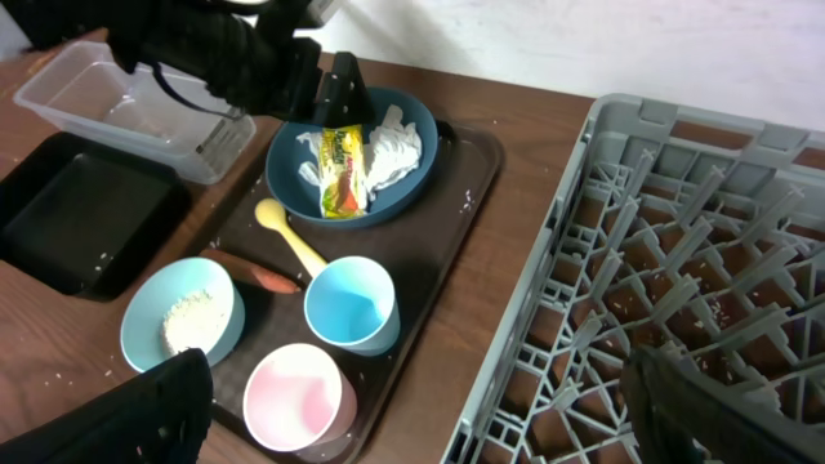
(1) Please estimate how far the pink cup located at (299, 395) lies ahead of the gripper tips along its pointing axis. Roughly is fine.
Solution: 17 centimeters
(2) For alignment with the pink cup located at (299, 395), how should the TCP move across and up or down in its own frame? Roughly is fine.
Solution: 8 centimeters left, 18 centimeters down
